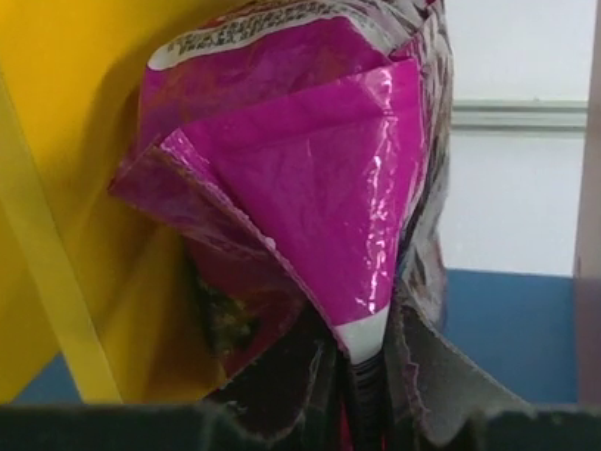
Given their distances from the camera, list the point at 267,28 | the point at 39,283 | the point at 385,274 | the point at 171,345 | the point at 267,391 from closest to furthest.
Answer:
1. the point at 267,391
2. the point at 385,274
3. the point at 267,28
4. the point at 39,283
5. the point at 171,345

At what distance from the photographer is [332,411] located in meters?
0.073

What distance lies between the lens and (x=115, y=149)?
0.157 meters

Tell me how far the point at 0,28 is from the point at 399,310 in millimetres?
90

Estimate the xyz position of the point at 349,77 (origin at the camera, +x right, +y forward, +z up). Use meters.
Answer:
(0.008, 0.106, 0.025)

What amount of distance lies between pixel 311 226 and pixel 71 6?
7.6 cm

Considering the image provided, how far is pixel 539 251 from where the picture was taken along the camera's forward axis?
710mm

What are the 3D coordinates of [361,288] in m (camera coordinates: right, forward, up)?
(0.010, 0.103, -0.010)

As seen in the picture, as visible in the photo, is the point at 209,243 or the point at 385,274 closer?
the point at 385,274

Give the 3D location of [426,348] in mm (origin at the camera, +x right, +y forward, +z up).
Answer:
(19, 96, -19)

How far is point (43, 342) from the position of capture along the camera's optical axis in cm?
32.8

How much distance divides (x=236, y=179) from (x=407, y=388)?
0.048m

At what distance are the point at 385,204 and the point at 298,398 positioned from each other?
0.128ft

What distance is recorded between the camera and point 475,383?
0.083 metres

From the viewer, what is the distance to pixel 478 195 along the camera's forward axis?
0.706 m

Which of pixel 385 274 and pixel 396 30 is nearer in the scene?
pixel 385 274

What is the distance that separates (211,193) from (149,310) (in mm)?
73

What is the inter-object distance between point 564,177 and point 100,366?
60.5 centimetres

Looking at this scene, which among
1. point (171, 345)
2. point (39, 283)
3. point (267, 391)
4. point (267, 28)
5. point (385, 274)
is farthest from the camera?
point (171, 345)

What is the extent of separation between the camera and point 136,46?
162 millimetres

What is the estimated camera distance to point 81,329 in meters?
0.155

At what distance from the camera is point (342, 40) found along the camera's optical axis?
0.377ft
